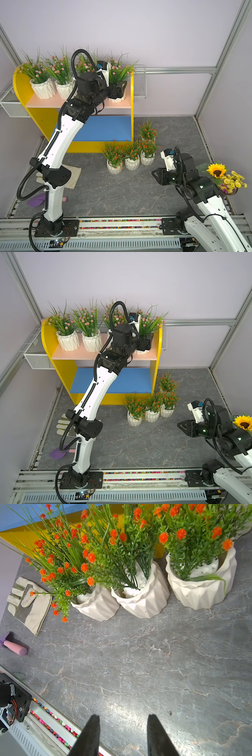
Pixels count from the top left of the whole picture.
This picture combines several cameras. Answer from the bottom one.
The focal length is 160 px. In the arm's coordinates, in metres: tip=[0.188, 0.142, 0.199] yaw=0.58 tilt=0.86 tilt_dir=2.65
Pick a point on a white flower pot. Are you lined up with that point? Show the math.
White flower pot: pixel (141, 595)
Where the gripper would land if lowered straight down: (179, 697)
Error right in the image ≈ -0.029 m
Error up in the image ≈ 0.140 m
Image right, in the arm's axes = (cos(yaw), sin(yaw)) = (cos(0.58), sin(0.58)) = (0.836, 0.548)
Image up, in the arm's axes = (-sin(yaw), cos(yaw)) = (-0.548, 0.836)
Move = error right × image right + error up × image up = -0.029 × (0.836, 0.548) + 0.140 × (-0.548, 0.836) = (-0.101, 0.101) m
Target = tip + move = (0.188, 0.142) + (-0.101, 0.101) = (0.087, 0.243) m
Distance to move = √((-0.101)² + 0.101²) = 0.143 m
Lined up (within 0.02 m)? 0.143 ≥ 0.02, so no
